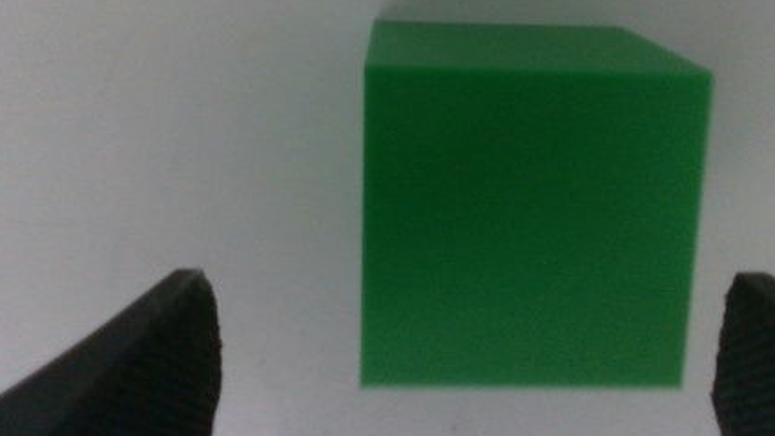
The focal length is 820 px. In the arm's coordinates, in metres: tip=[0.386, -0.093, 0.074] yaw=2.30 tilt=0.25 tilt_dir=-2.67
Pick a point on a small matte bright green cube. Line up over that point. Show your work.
Small matte bright green cube: at (527, 207)
Spot straight below the gripper: (465, 336)
Error right in the image ~ 0.009 m
Error up in the image ~ 0.019 m
Image right, in the arm's axes = (cos(yaw), sin(yaw)) = (cos(2.30), sin(2.30)) = (-0.666, 0.746)
Image up, in the arm's axes = (-sin(yaw), cos(yaw)) = (-0.746, -0.666)
Move = error right * image right + error up * image up = 0.009 * (-0.666, 0.746) + 0.019 * (-0.746, -0.666) = (-0.020, -0.006) m
New position = tip + move = (0.386, -0.093) + (-0.020, -0.006) = (0.366, -0.099) m
Distance to move = sqrt((-0.020)**2 + (-0.006)**2) = 0.021 m
Already lined up (within 0.02 m)? 0.021 >= 0.02, so no
